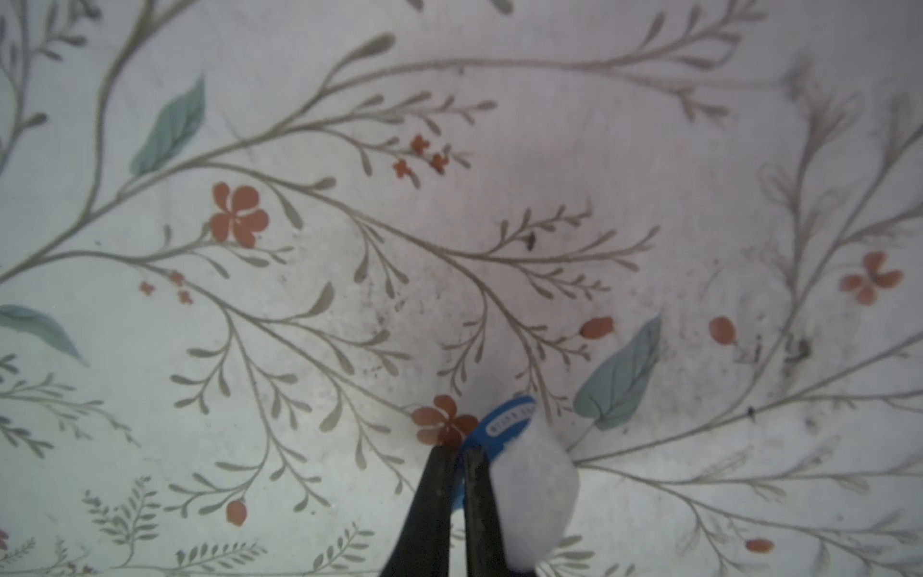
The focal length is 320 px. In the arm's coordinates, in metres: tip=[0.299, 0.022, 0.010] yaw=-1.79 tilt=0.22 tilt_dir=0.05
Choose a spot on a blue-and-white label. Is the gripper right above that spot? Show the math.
Blue-and-white label: pixel (519, 464)
Going straight down, the gripper lands at: (459, 466)
Error right in the picture ≈ 0.016 m
Error up in the picture ≈ 0.006 m
Picture right, in the arm's axes = (cos(yaw), sin(yaw)) = (cos(-1.79), sin(-1.79)) = (-0.217, -0.976)
Picture up, in the arm's axes = (-sin(yaw), cos(yaw)) = (0.976, -0.217)
Move = error right * picture right + error up * picture up = 0.016 * (-0.217, -0.976) + 0.006 * (0.976, -0.217) = (0.002, -0.017) m
Target = tip + move = (0.299, 0.022) + (0.002, -0.017) = (0.301, 0.005) m
Length of the move = sqrt(0.002^2 + (-0.017)^2) = 0.017 m
Lined up (within 0.02 m)? 0.017 < 0.02, so yes
